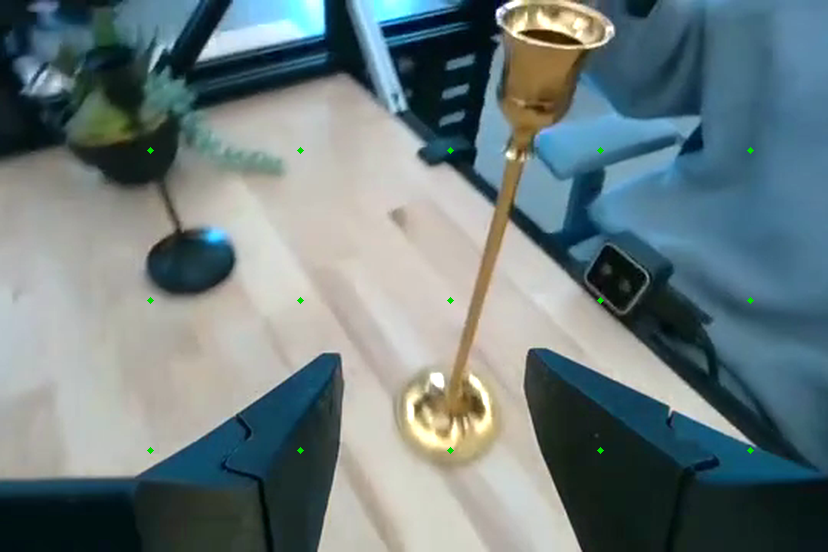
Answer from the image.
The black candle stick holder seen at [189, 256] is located 325 mm from the end effector's fingertips.
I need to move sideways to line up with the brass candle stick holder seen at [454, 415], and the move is 33 mm to the right.
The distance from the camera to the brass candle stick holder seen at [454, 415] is 307 mm.
